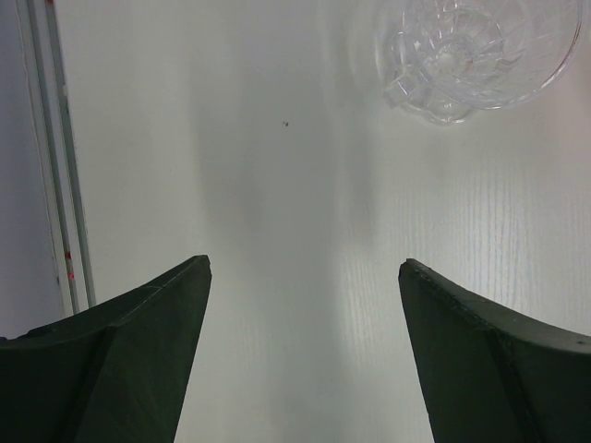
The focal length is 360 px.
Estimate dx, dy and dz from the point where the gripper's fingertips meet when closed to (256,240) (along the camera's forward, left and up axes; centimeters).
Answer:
(16.4, 3.9, 0.3)

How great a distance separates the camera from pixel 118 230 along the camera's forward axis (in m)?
0.320

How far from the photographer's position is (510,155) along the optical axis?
294mm

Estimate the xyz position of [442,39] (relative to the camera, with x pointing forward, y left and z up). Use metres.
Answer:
(0.288, -0.115, 0.147)

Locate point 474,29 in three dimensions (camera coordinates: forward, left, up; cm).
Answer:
(28.6, -13.9, 15.5)

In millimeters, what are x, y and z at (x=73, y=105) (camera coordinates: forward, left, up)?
(313, 199, 102)

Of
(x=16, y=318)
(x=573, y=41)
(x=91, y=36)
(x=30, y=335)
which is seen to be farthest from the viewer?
(x=16, y=318)

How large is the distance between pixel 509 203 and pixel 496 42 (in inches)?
5.12

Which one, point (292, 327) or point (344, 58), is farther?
point (292, 327)

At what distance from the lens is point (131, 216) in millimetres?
318

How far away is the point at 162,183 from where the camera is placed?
314 mm

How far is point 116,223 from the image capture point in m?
0.319

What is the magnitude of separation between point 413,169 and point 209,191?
174mm

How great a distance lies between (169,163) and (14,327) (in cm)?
21.0

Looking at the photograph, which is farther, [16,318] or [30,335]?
[16,318]

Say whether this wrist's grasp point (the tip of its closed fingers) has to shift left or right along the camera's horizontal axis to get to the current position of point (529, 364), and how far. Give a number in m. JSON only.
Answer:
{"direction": "right", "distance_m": 0.039}

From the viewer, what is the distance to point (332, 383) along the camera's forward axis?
321mm

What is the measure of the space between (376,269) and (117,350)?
25.4cm

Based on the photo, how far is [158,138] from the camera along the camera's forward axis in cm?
31.1

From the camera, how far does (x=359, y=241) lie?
308mm

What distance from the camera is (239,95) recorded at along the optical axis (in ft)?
0.994

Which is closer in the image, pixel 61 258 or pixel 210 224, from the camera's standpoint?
pixel 210 224

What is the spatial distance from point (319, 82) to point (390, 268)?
0.547 ft

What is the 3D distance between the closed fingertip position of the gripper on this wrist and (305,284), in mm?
169

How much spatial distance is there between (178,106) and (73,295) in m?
0.203

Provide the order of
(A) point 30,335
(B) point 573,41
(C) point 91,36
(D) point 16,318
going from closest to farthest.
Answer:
(A) point 30,335, (B) point 573,41, (C) point 91,36, (D) point 16,318

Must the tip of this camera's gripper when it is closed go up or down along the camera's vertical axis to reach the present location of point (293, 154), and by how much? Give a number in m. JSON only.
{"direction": "up", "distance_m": 0.076}
